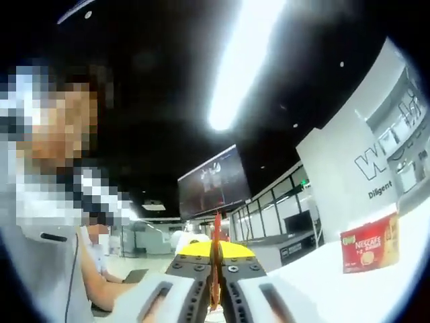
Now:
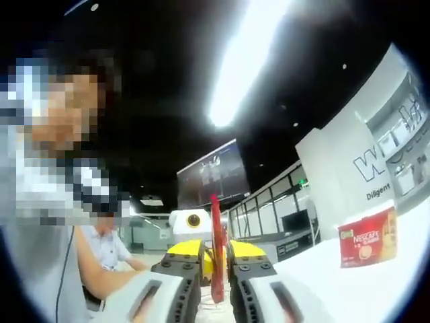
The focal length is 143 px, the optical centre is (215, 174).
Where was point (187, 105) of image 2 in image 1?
[186, 109]
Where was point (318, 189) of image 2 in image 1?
[320, 189]
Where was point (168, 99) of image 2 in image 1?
[167, 104]
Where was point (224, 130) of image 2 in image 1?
[223, 133]
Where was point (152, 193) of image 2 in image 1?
[153, 198]
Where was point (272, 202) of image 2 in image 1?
[274, 203]
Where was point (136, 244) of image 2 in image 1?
[138, 249]
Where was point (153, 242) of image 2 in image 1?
[156, 246]
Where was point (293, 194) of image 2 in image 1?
[295, 195]
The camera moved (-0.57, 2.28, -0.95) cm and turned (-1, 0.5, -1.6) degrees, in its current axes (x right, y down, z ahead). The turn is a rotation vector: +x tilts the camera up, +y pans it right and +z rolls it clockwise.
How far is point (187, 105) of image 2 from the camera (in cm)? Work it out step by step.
Same point in image 1: (186, 109)
Lens distortion: too large to triangulate
Depth by eye ≈ 190.4 cm
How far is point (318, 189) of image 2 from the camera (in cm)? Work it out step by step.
Same point in image 1: (320, 189)
Lens distortion: too large to triangulate
Depth by eye ≈ 217.5 cm
